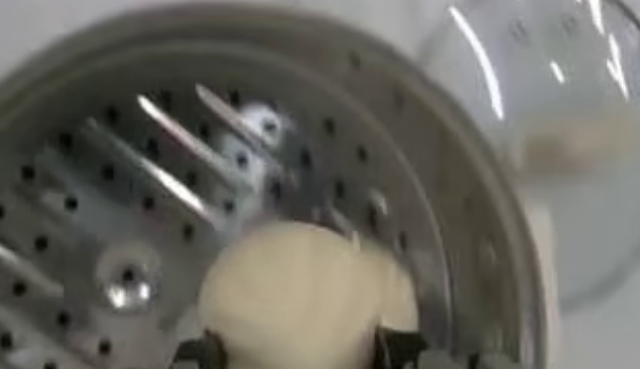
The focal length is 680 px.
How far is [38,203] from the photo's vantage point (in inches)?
12.20

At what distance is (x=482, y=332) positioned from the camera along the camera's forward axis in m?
0.354

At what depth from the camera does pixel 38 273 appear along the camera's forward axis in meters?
0.311

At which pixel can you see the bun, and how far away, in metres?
(303, 297), 0.227 metres

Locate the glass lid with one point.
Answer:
(571, 112)

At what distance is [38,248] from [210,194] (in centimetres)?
8.7

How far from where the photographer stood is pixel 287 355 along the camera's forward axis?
0.719ft

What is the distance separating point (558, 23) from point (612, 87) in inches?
2.98

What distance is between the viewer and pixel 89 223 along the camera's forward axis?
31.9 centimetres

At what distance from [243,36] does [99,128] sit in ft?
0.271

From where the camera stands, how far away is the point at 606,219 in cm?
61.5

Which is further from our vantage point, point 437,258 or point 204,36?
point 437,258

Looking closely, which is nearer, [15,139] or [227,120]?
[15,139]

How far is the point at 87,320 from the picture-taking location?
12.60 inches

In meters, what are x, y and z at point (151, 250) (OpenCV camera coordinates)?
(-0.084, 0.033, 0.331)

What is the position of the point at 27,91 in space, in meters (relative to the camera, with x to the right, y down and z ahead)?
(-0.125, -0.040, 0.281)

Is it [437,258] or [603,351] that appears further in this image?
[603,351]

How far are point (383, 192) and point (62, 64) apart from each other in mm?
173

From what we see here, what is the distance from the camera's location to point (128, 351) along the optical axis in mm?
328
